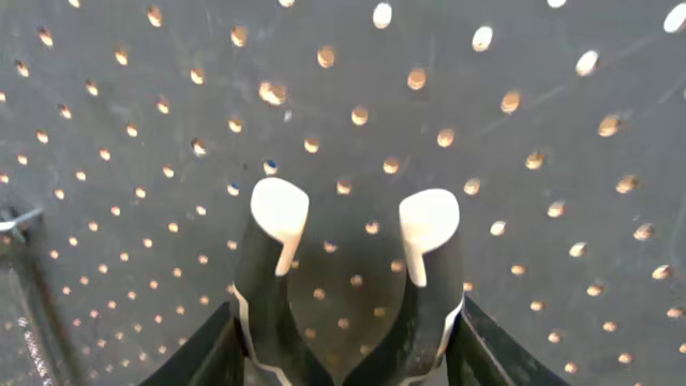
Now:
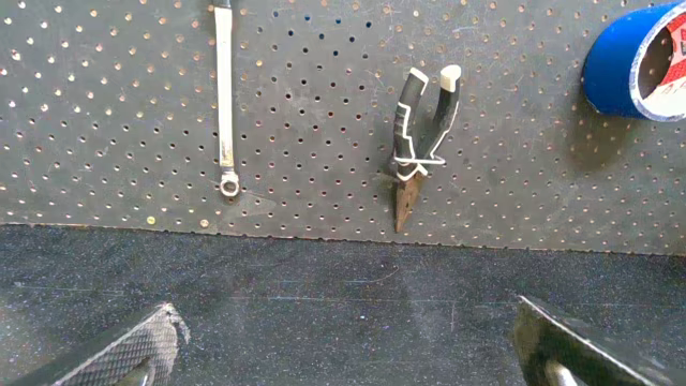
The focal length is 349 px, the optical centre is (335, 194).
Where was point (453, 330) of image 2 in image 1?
out of view
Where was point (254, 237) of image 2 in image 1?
out of view
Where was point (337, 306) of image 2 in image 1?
out of view
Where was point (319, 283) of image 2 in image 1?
out of view
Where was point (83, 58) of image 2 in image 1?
out of view
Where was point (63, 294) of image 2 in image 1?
out of view
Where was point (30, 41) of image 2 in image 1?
out of view
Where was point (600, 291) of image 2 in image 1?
out of view
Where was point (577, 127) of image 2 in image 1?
out of view
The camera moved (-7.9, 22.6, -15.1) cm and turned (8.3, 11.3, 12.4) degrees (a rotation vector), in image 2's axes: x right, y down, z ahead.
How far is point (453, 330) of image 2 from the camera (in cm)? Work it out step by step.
Same point in image 1: out of view, so can't triangulate
Depth ≈ 28.6 cm
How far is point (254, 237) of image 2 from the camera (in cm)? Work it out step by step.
Same point in image 1: out of view, so can't triangulate
Depth ≈ 36.3 cm
